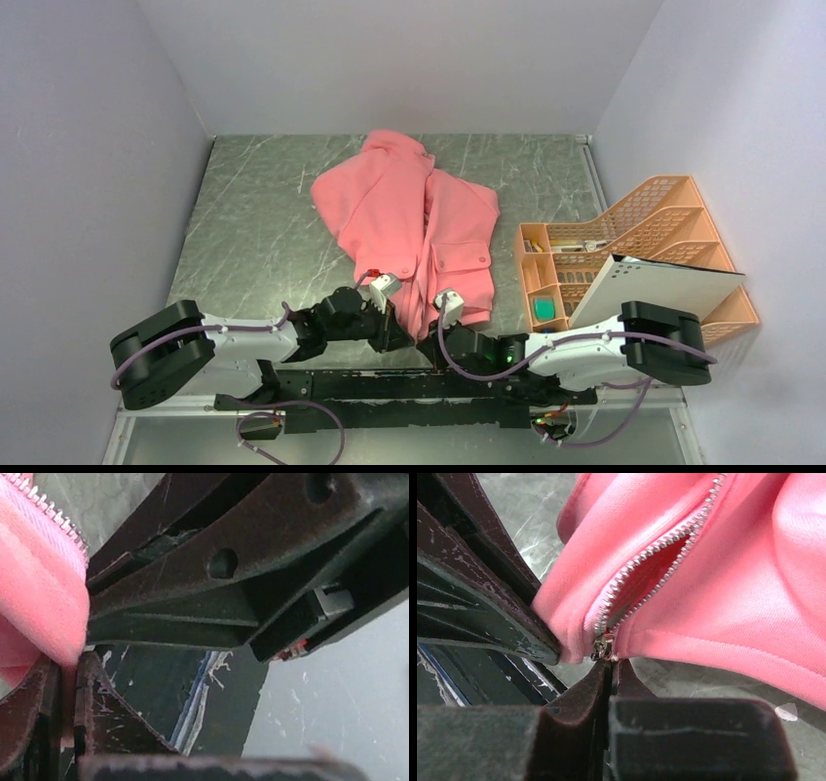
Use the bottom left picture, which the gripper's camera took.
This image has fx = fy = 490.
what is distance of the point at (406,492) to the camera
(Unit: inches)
4.2 in

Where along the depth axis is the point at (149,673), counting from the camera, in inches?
9.6 in

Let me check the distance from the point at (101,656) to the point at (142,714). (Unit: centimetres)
3.8 cm

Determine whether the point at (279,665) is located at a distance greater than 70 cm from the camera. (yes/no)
no

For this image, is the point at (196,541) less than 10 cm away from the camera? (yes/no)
no

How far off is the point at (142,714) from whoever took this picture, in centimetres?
23.9 cm

